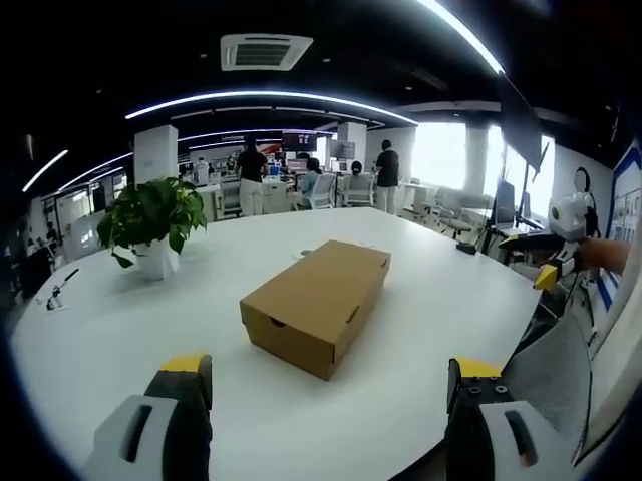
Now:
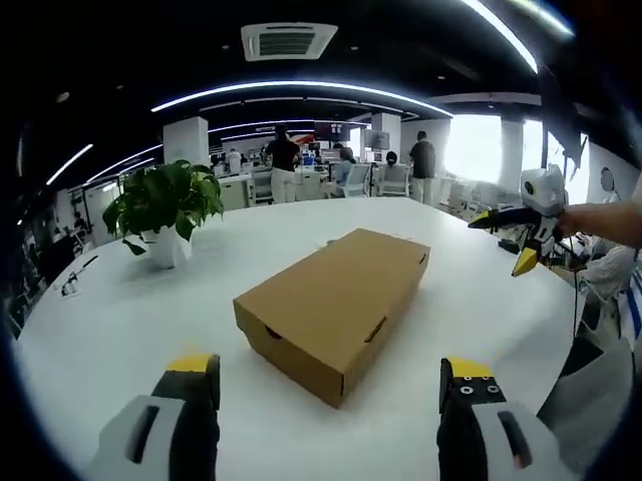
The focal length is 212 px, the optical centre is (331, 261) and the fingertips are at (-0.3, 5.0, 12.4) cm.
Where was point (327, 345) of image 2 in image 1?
[319, 326]
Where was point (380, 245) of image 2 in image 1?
[349, 253]
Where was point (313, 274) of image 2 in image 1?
[299, 279]
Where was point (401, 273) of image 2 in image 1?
[367, 275]
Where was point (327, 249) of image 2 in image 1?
[305, 259]
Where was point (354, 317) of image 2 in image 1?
[336, 307]
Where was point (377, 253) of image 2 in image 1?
[348, 260]
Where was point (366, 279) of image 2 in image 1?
[341, 280]
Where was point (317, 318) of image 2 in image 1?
[308, 309]
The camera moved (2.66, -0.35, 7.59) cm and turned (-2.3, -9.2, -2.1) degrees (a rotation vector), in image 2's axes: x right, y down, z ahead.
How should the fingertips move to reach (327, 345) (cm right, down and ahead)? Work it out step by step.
In image 1: (319, 326)
Lens distortion: small
With the camera's turn undone = (319, 326) rotated by (2.3, 9.2, 2.1) degrees = (351, 317)
Parallax in y = 317 − 345 = -28 px
Pixels from centre = 317 − 261 = 56 px
Depth = (focal length × move down − pixels from centre × move ahead) / parallax = (212 × (-0.35) − 56 × 7.59) / (-28) = (-74.2 − 425.04) / (-28) = -499.24 / (-28) = 17.8 cm
Right of the camera ≈ -0.3 cm
Down from the camera ≈ 7.5 cm
Offset = (right, down, depth) − fingertips = (-0.3, 7.5, 17.8) − (-0.3, 5.0, 12.4) = (0.0, 2.5, 5.4) cm
Between the fingers? no
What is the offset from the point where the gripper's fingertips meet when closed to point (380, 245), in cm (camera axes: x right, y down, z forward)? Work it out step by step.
In image 1: (349, 253)
Lens distortion: small
With the camera's turn undone = (349, 253) rotated by (2.3, 9.2, 2.1) degrees = (385, 245)
Parallax in x = 385 − 380 = 5 px, too small to triangulate
Depth by eye ≈ 36.2 cm
Right of the camera ≈ 8.6 cm
Down from the camera ≈ -2.8 cm
Offset = (right, down, depth) − fingertips = (8.6, -2.8, 36.2) − (-0.3, 5.0, 12.4) = (8.9, -7.8, 23.8) cm
Between the fingers? no
